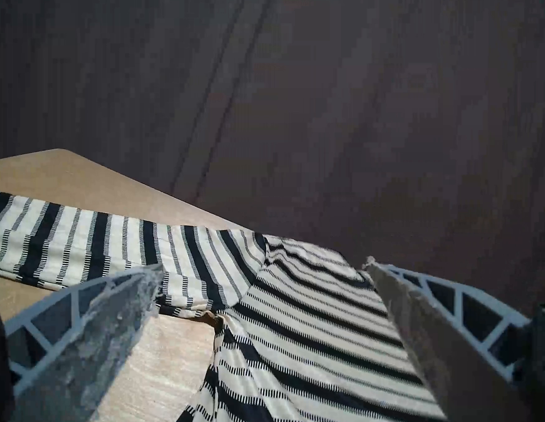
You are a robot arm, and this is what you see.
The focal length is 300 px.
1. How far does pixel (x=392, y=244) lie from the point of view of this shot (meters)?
The z-distance from the camera to pixel (x=392, y=244) is 1.11 meters.
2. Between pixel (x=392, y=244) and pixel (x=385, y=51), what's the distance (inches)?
The distance separating pixel (x=392, y=244) and pixel (x=385, y=51) is roughly 27 inches.
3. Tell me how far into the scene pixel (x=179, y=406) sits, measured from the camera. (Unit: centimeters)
The estimated depth of pixel (x=179, y=406) from the camera is 19 centimeters.
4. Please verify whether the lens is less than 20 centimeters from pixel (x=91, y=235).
no
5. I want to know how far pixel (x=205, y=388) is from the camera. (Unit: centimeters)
Pixel (x=205, y=388) lies at roughly 20 centimeters from the camera.
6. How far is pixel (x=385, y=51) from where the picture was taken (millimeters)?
From the viewpoint of this photo, pixel (x=385, y=51) is 910 millimeters away.
